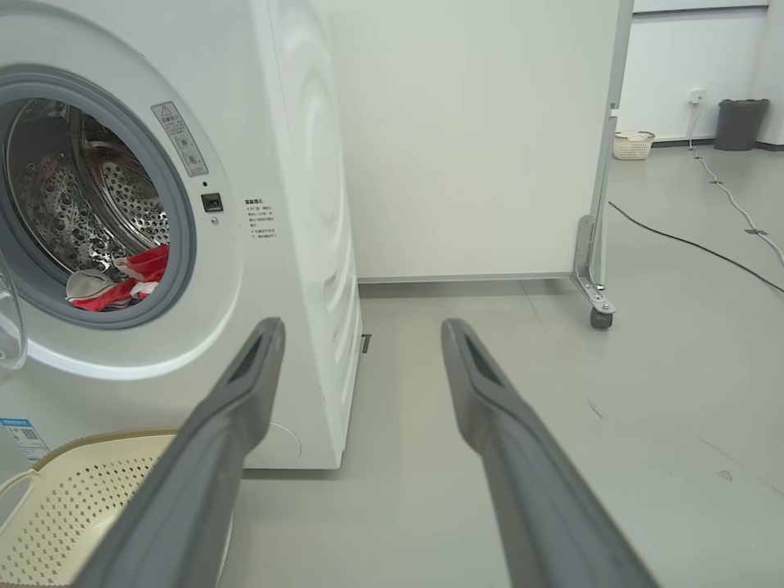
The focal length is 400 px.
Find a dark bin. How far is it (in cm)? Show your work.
Pixel: (740, 122)
Endpoints: (717, 121), (760, 126)
Size in the image = sqrt((760 - 717)^2 + (126 - 121)^2) = 43 px
Real size ≈ 24.2 cm
Depth = focal length * real size / size in the image = 400 * 24.2 / 43 = 225.1 cm
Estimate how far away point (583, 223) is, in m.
0.964
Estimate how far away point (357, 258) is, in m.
1.063
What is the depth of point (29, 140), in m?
0.564
